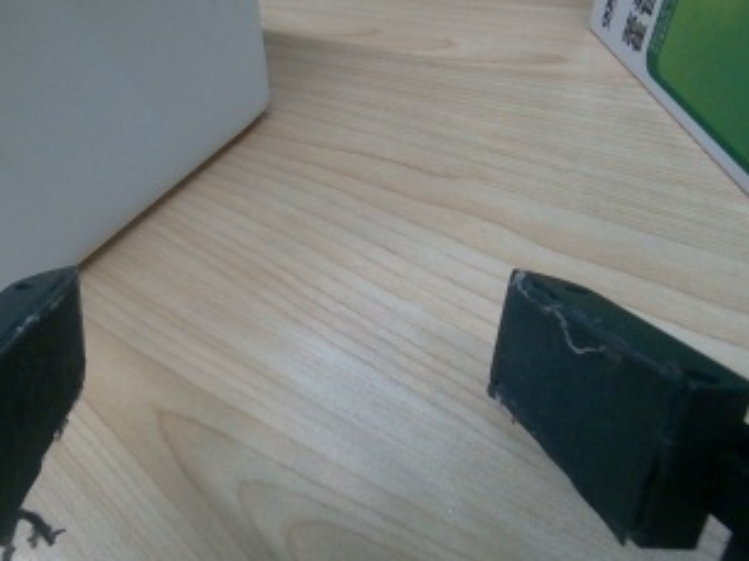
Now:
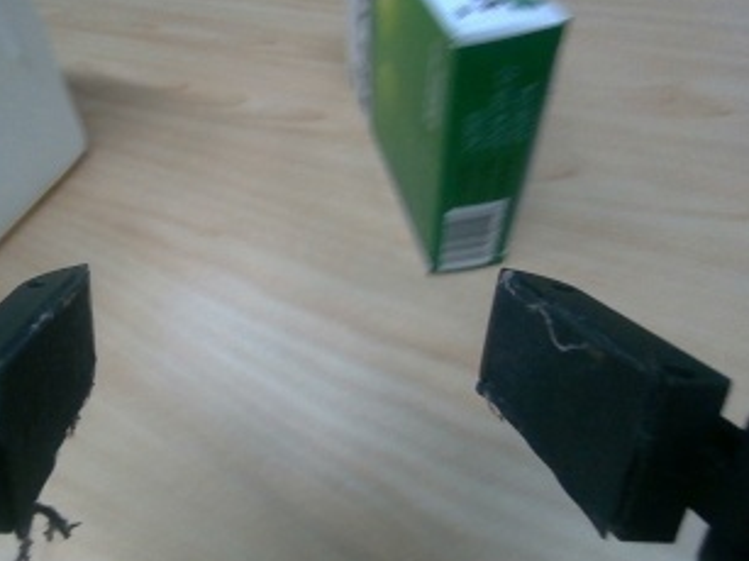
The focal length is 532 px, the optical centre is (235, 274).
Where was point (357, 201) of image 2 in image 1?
[639, 146]
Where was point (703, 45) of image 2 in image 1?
out of view
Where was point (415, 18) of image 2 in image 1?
out of view
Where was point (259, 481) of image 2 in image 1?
hidden
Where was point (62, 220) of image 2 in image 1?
[249, 159]
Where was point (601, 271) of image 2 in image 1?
out of view
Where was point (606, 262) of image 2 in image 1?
out of view
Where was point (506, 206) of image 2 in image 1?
out of view
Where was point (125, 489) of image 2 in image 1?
[386, 468]
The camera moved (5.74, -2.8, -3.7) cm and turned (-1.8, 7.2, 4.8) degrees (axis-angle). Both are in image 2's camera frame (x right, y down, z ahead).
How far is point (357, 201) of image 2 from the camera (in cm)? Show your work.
Match in image 1: (639, 146)
Lens distortion: small
Without the rotation = (639, 146) rotated by (1.8, -7.2, -4.8) degrees = (534, 111)
Disparity in x = 534 - 357 = 177 px
Pixels from centre = 534 - 235 = 299 px
Depth = (focal length × move right - pixels from centre × move ahead) / disparity = (532 × 5.74 - 299 × (-3.7)) / 177 = (3053.68 - (-1106.3)) / 177 = 4159.98 / 177 = 23.5 cm
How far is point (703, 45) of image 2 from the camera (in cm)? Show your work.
Match in image 1: out of view, so can't triangulate
Depth ≈ 26.2 cm
